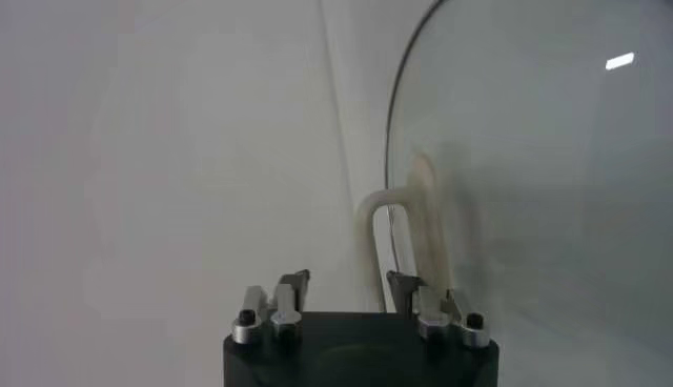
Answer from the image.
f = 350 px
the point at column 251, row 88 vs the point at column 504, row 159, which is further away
point at column 251, row 88
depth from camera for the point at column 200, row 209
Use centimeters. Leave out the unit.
49.9
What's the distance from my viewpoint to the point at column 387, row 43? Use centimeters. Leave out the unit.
28.8
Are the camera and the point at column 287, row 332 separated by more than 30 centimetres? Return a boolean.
false
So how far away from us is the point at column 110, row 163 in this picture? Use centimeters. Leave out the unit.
47.8
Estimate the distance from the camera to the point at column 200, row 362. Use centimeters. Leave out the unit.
51.1
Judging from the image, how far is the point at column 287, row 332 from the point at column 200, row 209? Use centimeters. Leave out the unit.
39.3
